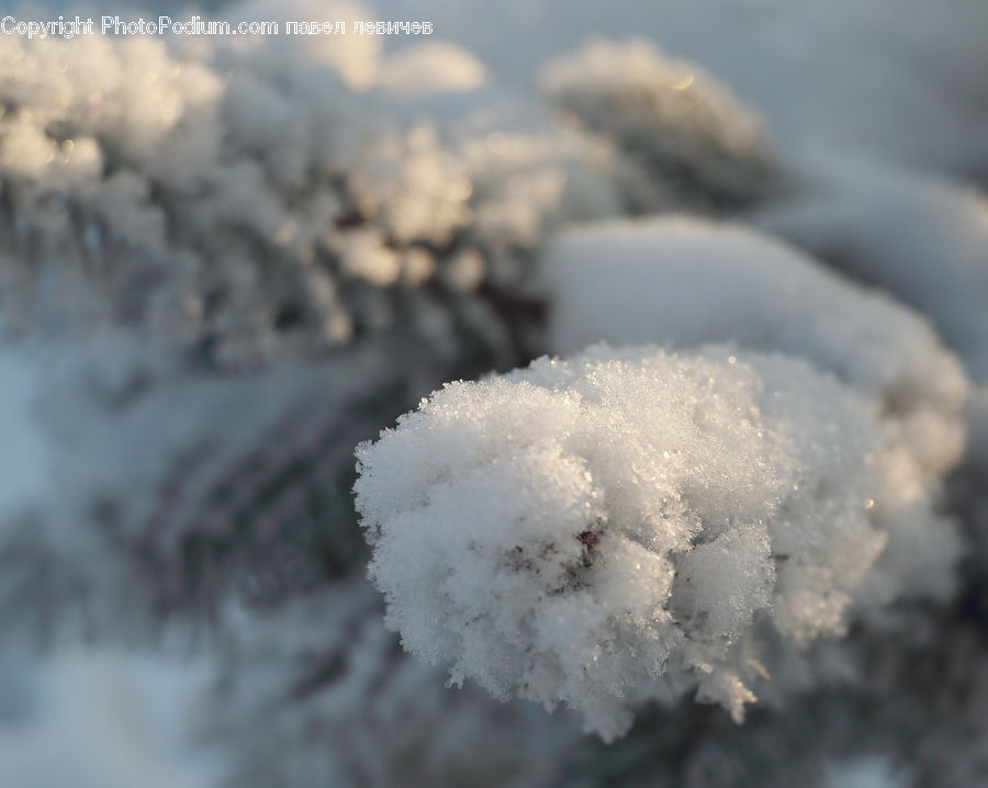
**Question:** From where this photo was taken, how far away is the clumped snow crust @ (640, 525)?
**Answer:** The estimated depth of the clumped snow crust @ (640, 525) from the camera is 0.103 metres.

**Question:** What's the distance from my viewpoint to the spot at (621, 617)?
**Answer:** The z-distance from the camera to the spot at (621, 617) is 0.101 metres.

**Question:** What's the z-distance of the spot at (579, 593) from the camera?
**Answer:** Seen from the camera, the spot at (579, 593) lies at a depth of 0.101 metres.

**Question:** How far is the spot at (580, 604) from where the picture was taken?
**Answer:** The spot at (580, 604) lies at roughly 0.100 metres from the camera.

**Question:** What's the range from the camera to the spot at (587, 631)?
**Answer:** In camera coordinates, the spot at (587, 631) has a depth of 0.100 metres.

